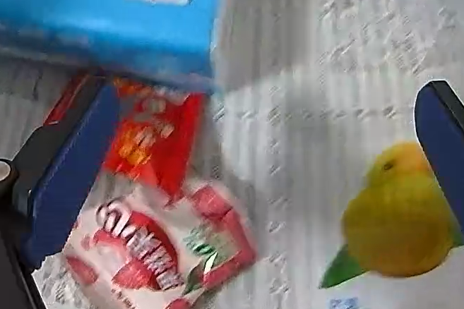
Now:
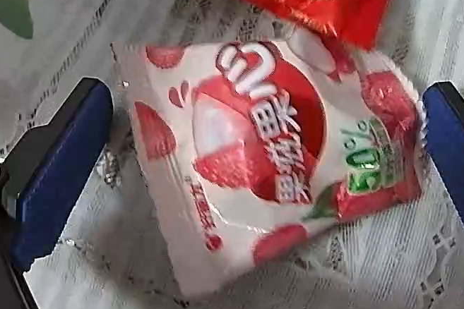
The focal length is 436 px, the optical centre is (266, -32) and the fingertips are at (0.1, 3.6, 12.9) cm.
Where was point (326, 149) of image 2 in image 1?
[180, 250]
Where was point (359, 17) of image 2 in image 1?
[171, 166]
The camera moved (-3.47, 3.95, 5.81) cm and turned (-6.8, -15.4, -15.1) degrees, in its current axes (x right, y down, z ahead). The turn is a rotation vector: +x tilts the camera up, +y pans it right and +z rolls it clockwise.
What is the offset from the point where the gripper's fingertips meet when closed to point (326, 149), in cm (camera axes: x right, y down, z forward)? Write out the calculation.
Same point in image 1: (180, 250)
Lens distortion: too large to triangulate
Estimated depth ≈ 9.3 cm
Right of the camera ≈ 1.3 cm
Down from the camera ≈ 4.1 cm
From the fingertips = (right, down, depth) − fingertips = (1.3, 4.1, 9.3) − (0.1, 3.6, 12.9) = (1.2, 0.5, -3.6) cm
Is that point where the fingertips would close? maybe
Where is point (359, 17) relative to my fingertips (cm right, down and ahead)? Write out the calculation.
Same point in image 1: (171, 166)
Lens distortion: too large to triangulate
Estimated depth ≈ 11.0 cm
Right of the camera = (x − centre x) × depth ÷ focal length = (359 − 266) × 11.0 ÷ 436 = 2.3 cm
Down from the camera = (y − centre y) × depth ÷ focal length = (17 − (-32)) × 11.0 ÷ 436 = 1.2 cm
From the fingertips = (right, down, depth) − fingertips = (2.3, 1.2, 11.0) − (0.1, 3.6, 12.9) = (2.2, -2.4, -1.9) cm
Is that point where the fingertips would close? no
